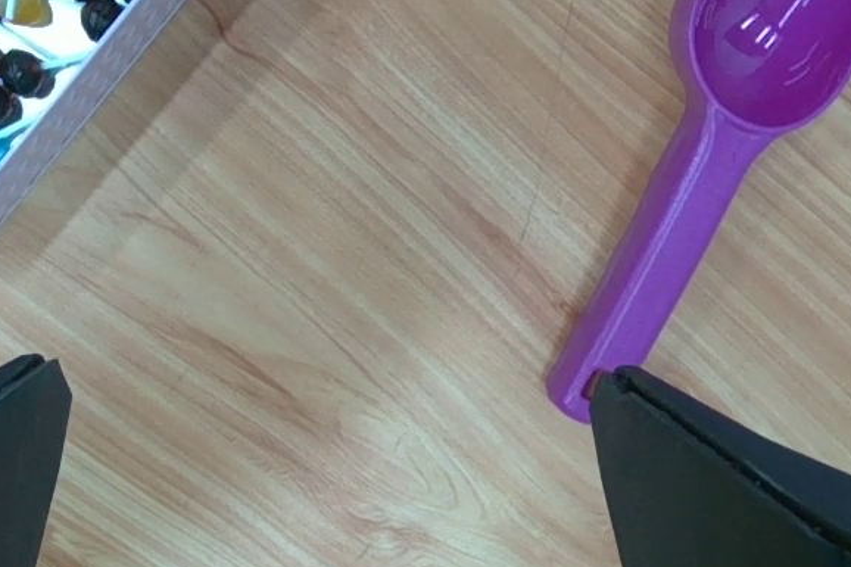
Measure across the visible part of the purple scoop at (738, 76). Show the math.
Actual size ~ 5.1 cm
Edges: (674, 39), (813, 119)
Size in the image = sqrt((813 - 674)**2 + (119 - 39)**2) = 160 px
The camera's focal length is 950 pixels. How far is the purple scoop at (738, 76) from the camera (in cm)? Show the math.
Distance = focal length * actual size / size in the image = 950 * 5.1 / 160 = 30.3 cm
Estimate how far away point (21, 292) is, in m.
0.329
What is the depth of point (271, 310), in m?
0.335
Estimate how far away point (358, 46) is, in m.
0.329
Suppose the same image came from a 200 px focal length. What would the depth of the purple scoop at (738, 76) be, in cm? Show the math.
Distance = focal length * actual size / size in the image = 200 * 5.1 / 160 = 6.4 cm
